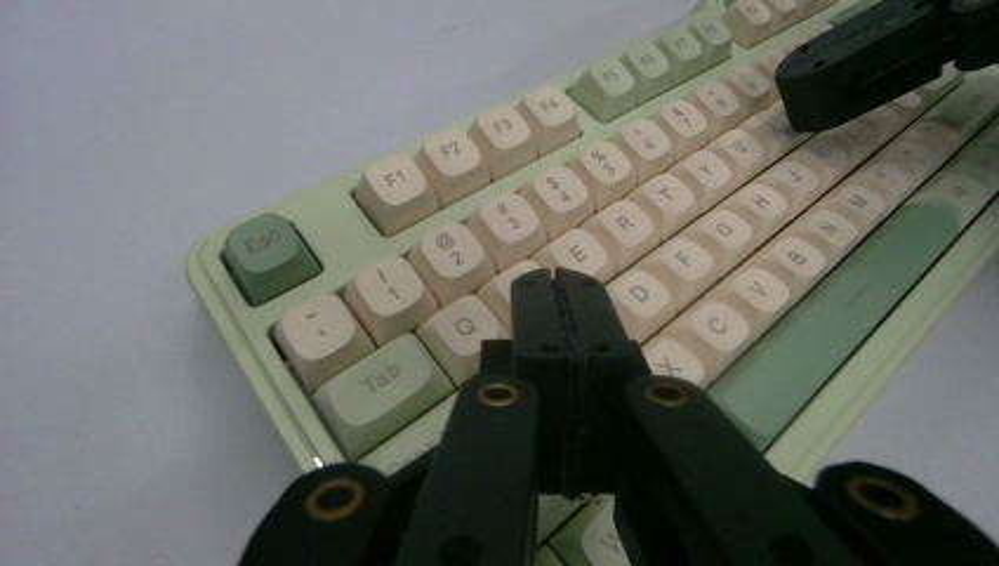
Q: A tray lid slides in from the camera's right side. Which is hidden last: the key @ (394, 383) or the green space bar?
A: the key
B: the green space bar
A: A
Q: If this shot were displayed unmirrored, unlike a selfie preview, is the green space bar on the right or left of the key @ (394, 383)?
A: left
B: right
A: B
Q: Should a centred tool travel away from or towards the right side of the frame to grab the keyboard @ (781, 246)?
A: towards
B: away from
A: A
